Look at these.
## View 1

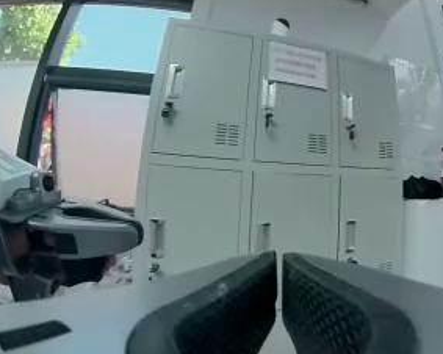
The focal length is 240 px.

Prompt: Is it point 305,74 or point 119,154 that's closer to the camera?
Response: point 305,74

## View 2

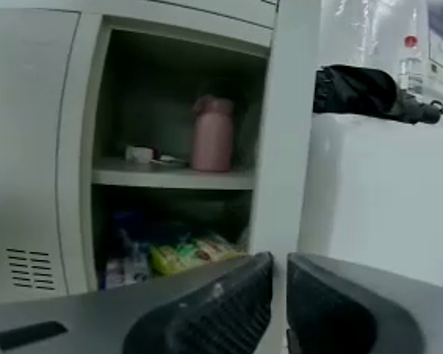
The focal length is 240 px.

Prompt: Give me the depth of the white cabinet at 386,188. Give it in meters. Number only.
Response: 0.370

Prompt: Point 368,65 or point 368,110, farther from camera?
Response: point 368,65

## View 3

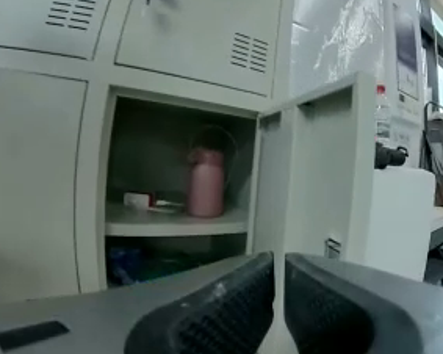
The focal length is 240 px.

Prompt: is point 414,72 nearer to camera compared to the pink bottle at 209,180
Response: no

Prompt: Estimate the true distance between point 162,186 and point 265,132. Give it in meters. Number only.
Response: 0.386

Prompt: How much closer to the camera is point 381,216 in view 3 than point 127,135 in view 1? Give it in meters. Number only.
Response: 1.074

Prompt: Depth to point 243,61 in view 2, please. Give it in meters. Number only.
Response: 0.399

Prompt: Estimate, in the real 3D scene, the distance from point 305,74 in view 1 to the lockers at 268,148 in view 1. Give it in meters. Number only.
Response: 0.302

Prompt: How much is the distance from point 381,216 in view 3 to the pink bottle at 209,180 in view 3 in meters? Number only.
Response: 0.411

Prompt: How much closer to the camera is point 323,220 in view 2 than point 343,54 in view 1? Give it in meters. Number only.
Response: 0.361

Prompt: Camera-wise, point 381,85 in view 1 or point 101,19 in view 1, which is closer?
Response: point 381,85 in view 1

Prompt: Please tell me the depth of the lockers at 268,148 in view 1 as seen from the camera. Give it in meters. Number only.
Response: 0.713

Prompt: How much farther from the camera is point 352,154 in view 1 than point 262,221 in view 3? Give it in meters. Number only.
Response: 0.334

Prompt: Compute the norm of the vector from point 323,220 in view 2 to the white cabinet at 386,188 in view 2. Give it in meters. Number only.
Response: 0.138

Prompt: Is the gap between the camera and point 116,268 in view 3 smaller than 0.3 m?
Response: no

